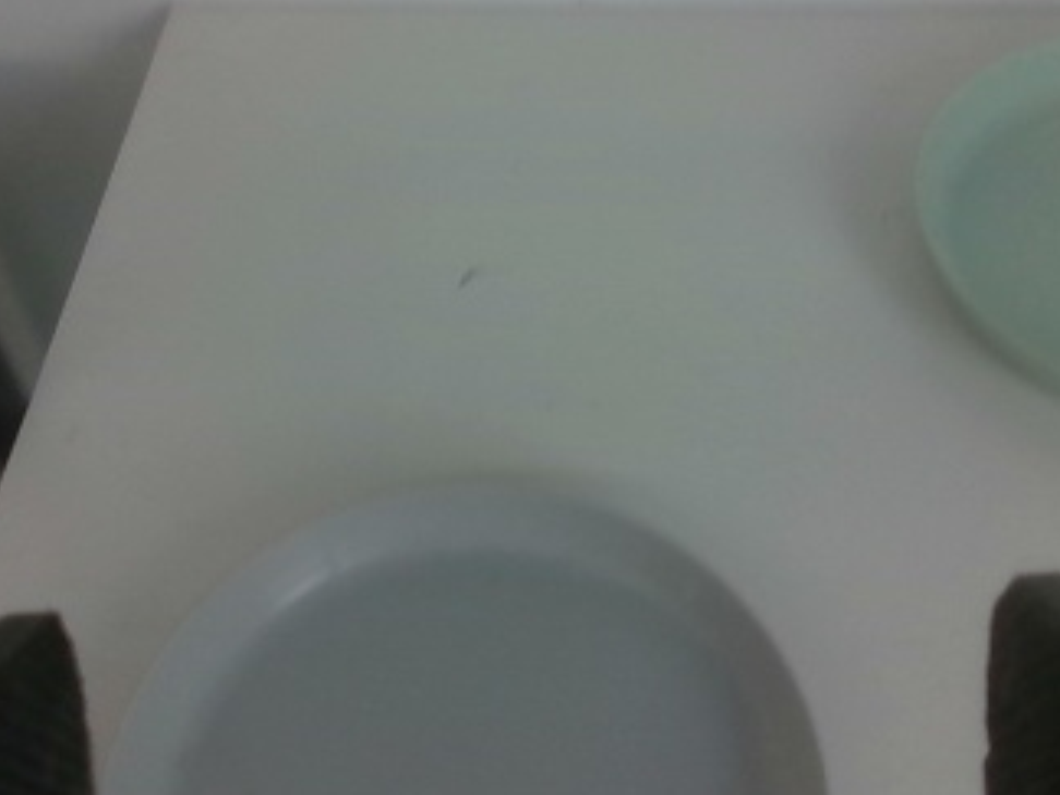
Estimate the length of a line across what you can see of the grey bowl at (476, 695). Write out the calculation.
Actual size ≈ 18.4 cm
Edges: (139, 698), (796, 698)
Size in the image = 796 − 139 = 657 px
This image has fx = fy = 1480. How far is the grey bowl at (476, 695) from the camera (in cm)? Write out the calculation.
Depth = focal length × actual size ÷ size in the image = 1480 × 18.4 ÷ 657 = 41.4 cm
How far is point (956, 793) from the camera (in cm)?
39.7
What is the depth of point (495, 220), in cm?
55.6
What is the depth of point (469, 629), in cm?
43.8
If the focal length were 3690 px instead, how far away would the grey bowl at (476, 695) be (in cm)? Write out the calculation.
Depth = focal length × actual size ÷ size in the image = 3690 × 18.4 ÷ 657 = 103.3 cm
